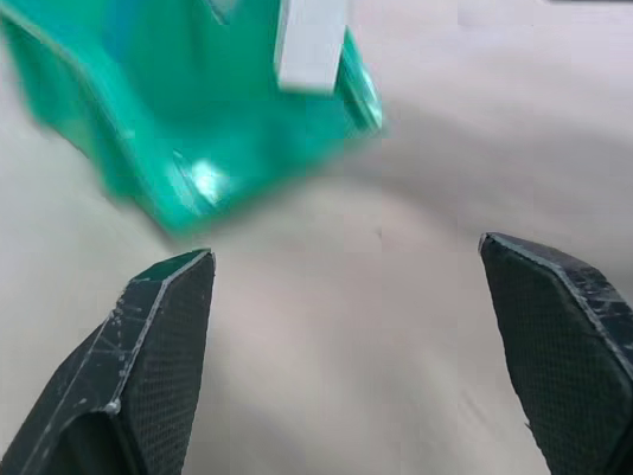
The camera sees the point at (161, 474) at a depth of 3 inches.
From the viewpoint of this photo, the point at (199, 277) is 4 inches away.
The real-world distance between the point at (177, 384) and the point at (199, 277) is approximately 1 inch.
